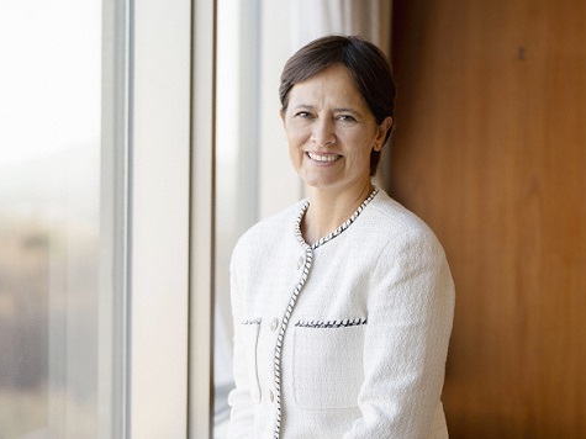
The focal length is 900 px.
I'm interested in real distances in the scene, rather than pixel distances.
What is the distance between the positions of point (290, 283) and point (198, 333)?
1.45 meters

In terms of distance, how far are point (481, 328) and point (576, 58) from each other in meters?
1.37

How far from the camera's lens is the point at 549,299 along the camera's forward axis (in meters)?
4.40

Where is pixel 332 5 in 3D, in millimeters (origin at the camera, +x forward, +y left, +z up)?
(3360, -146, 795)

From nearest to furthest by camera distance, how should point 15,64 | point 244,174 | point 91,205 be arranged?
point 15,64 → point 91,205 → point 244,174

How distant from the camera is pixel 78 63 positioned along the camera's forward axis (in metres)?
2.52

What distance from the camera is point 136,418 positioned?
9.16 ft

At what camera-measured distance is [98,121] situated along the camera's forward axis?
2666 millimetres

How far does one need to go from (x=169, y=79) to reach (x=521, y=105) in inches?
85.6

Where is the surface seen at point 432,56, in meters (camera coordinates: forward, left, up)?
(4.45, -0.68, 0.80)

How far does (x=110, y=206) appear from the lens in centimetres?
276

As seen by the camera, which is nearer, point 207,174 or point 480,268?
point 207,174

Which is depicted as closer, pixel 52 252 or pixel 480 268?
pixel 52 252

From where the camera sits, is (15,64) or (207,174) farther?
(207,174)

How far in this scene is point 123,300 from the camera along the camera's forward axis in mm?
2834

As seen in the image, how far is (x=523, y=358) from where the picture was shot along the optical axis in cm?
444

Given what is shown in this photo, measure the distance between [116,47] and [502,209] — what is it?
2.33m

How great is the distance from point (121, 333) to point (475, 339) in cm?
219

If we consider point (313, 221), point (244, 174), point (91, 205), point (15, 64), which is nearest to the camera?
point (313, 221)

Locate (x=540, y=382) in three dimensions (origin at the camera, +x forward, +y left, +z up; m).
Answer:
(4.43, -1.20, -0.79)

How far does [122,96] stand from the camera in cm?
279

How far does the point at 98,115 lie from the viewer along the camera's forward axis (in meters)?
2.66

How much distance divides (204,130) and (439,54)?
6.52 ft
